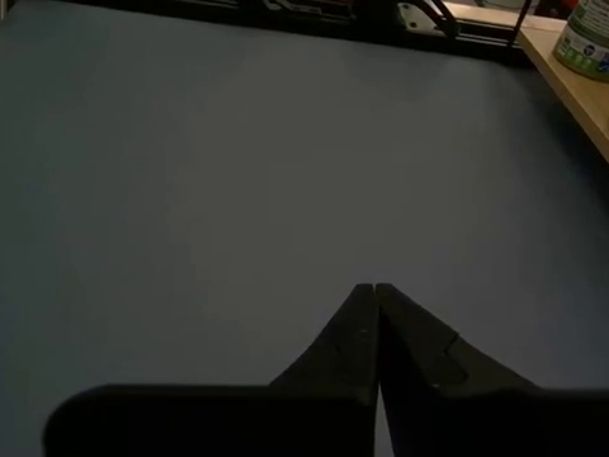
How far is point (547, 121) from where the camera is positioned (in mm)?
408

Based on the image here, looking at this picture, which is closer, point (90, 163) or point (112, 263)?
point (112, 263)

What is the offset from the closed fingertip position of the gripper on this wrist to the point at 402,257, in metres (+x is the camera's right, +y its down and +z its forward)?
(0.047, 0.000, 0.161)

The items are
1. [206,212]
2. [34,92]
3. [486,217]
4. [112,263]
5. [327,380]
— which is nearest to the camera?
[327,380]

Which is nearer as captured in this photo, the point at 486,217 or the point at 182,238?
the point at 182,238

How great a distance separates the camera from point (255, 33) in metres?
0.46

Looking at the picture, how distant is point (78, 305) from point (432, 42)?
45.1 centimetres

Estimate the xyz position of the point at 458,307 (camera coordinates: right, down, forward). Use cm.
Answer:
(9.5, 4.9, 24.7)

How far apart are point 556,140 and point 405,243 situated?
22.9cm

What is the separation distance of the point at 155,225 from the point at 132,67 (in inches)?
7.68

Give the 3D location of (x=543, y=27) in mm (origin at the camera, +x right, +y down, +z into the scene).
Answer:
(285, -240, 470)

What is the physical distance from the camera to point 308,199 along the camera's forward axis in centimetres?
29.5

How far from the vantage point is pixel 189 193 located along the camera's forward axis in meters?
0.29

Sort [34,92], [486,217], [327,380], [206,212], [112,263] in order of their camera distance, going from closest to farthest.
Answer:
[327,380], [112,263], [206,212], [486,217], [34,92]

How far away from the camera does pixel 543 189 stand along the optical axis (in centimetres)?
33.2

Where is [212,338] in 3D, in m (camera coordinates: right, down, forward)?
(-0.048, 0.058, 0.220)

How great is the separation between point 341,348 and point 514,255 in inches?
10.02

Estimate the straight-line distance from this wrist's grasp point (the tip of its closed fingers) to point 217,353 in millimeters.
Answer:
131

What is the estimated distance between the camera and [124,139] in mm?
318

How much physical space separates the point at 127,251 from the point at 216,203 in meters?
0.06

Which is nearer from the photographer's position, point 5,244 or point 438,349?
point 438,349

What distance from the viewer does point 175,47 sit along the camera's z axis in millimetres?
417

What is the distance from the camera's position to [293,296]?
0.24 m

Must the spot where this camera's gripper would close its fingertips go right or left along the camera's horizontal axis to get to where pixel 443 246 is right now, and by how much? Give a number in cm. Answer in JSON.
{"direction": "right", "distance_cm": 7.8}

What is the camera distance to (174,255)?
0.827 ft

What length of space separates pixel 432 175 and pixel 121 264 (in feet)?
0.77

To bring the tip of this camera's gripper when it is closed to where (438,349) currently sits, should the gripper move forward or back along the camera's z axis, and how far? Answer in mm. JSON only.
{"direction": "back", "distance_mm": 41}
